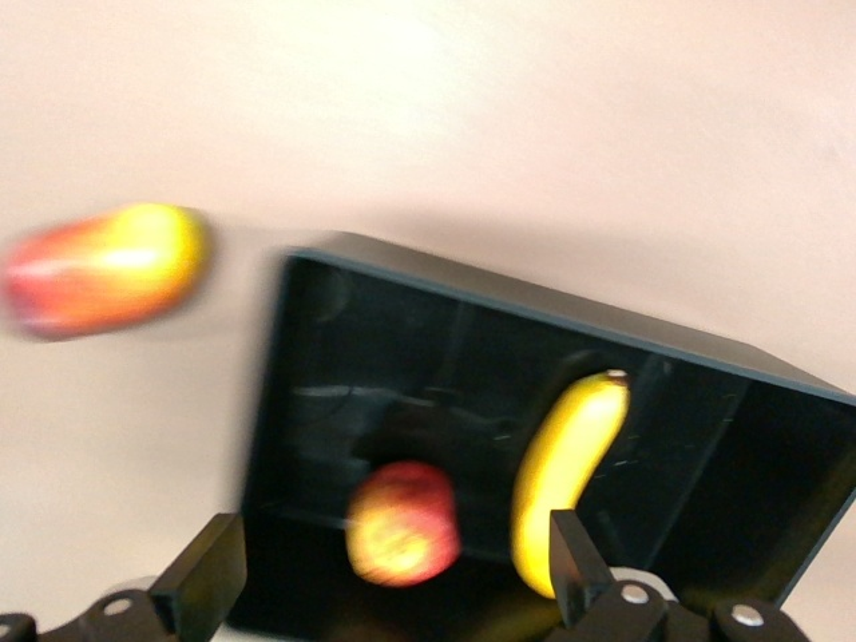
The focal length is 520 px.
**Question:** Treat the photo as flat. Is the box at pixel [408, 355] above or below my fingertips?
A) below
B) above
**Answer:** B)

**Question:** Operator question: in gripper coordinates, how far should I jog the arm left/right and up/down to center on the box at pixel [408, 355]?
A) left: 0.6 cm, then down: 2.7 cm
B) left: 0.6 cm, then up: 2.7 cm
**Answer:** B)

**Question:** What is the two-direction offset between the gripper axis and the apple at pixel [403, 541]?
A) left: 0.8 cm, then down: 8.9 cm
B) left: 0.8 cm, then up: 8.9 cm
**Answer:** A)

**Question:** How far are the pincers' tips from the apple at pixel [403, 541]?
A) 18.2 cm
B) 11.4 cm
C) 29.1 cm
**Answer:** A)

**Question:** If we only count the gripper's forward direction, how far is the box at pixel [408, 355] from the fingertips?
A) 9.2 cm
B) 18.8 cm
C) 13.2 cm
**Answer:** B)

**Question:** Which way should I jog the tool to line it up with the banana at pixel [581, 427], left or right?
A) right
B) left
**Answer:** A)

